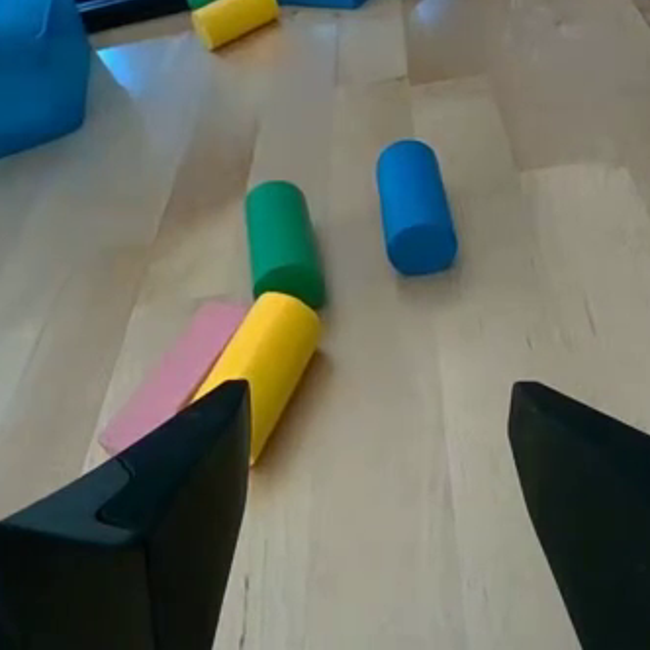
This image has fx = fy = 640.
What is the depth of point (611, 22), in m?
0.380
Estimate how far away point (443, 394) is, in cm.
23.4
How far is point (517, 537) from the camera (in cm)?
19.4
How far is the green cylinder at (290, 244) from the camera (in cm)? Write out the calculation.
Physical size ≈ 2.9 cm
Opposite edges: (249, 249), (315, 242)
Size in the image = √((315 - 249)² + (249 - 242)²) = 66 px
Distance from the camera = focal length × physical size / size in the image = 640 × 2.9 / 66 = 28.1 cm
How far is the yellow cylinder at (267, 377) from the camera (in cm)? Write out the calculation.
Physical size ≈ 3.0 cm
Opposite edges: (223, 348), (292, 394)
Size in the image = √((292 - 223)² + (394 - 348)²) = 83 px
Distance from the camera = focal length × physical size / size in the image = 640 × 3.0 / 83 = 23.1 cm
